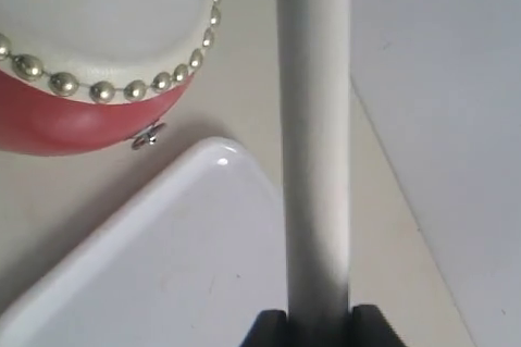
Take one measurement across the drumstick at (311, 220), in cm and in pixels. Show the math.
Physical size ≈ 1.2 cm
Edges: (286, 221), (348, 220)
Size in pixels = √((348 - 286)² + (221 - 220)²) = 62 px
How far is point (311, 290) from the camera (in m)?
0.103
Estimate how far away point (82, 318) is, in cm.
28.0
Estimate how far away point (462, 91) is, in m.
0.402
